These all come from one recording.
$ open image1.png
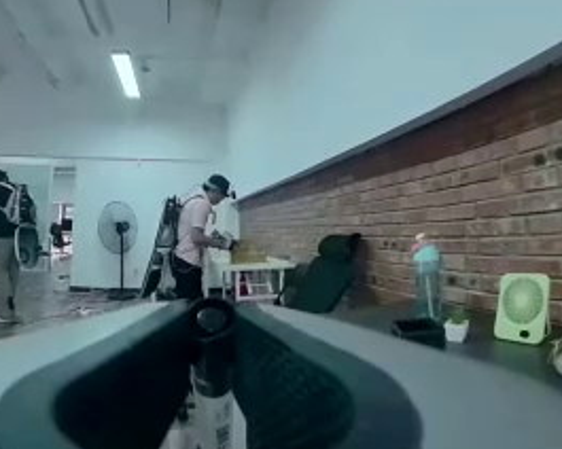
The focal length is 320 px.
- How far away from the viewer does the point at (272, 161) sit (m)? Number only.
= 2.86
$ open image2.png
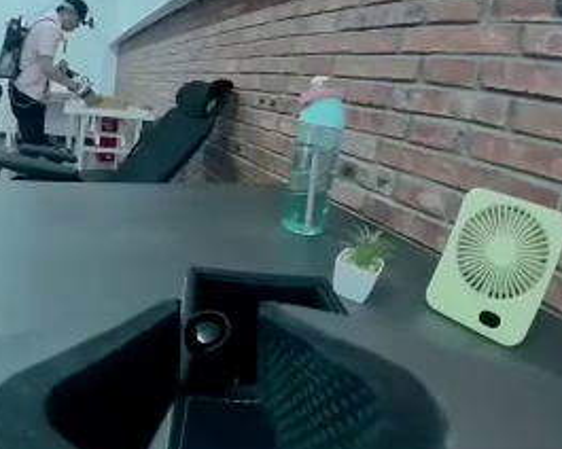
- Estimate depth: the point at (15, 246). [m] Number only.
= 0.33
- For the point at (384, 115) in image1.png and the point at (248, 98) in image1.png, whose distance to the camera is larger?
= point at (248, 98) in image1.png
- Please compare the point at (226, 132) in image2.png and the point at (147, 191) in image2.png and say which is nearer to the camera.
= point at (147, 191) in image2.png
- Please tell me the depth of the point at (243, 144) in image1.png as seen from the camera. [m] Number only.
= 4.05
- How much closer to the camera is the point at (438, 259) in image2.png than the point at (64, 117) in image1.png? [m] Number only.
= 3.84
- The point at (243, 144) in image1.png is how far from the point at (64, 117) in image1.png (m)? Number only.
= 3.26
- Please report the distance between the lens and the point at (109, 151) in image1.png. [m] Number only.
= 4.69
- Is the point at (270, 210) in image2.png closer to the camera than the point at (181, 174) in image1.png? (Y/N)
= Y
